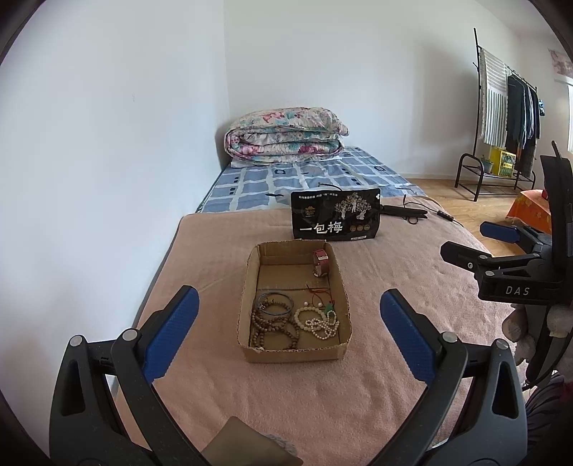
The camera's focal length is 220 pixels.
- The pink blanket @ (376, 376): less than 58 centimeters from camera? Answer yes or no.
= yes
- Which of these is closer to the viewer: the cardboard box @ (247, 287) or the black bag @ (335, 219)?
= cardboard box
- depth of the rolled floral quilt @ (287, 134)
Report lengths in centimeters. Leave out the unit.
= 122.1
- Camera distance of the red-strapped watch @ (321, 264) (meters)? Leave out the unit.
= 0.438
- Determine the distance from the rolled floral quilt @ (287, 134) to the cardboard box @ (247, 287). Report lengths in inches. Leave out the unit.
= 41.3
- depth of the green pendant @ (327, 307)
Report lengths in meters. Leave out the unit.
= 0.399
